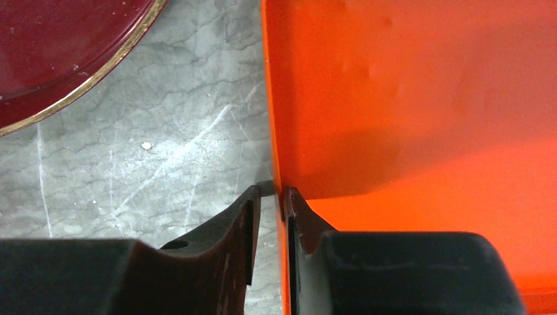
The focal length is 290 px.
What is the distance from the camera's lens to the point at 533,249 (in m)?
0.161

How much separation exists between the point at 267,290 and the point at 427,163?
12.7 centimetres

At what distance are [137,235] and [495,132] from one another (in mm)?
195

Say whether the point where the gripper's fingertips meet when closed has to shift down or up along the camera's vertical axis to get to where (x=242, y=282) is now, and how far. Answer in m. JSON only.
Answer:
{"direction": "down", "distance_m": 0.021}

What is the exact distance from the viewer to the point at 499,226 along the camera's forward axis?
0.507 ft

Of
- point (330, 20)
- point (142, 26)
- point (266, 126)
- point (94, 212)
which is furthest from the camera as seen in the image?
point (94, 212)

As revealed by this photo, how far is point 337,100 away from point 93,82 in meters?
0.093

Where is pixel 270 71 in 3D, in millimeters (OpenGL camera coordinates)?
(-6, 36, -122)

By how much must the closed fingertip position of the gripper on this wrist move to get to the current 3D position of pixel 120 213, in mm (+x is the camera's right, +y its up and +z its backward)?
(-84, -13, -6)

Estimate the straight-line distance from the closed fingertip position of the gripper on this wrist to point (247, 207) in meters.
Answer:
0.041

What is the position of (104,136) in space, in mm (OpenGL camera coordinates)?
(-86, 9, -135)

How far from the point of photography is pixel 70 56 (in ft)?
0.378

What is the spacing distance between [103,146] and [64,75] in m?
0.035

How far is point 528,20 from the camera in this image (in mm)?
114

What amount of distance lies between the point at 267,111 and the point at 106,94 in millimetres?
72

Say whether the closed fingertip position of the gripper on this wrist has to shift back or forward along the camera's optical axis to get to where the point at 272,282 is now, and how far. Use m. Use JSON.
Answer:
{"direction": "forward", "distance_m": 0.035}

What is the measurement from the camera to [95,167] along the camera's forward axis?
0.466 feet

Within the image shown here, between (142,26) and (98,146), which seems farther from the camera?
(98,146)

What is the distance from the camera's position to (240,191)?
5.95 inches

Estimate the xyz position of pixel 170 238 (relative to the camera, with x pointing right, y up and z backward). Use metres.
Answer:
(-0.066, -0.048, -0.165)

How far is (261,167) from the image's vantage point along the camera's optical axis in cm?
14.5

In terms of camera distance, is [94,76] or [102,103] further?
[102,103]

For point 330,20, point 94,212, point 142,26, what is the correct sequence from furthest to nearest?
point 94,212 > point 330,20 > point 142,26

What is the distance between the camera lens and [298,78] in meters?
0.122

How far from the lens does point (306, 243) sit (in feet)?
0.239

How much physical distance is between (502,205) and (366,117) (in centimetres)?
9.2

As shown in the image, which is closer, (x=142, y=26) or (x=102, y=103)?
(x=142, y=26)
